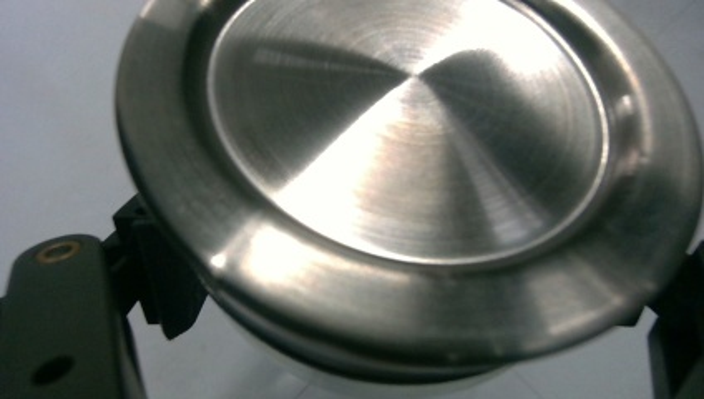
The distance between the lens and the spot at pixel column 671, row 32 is 296 mm.
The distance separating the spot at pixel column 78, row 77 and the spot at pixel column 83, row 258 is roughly 220 mm.
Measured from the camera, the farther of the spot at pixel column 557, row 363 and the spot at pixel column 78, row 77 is the spot at pixel column 78, row 77.
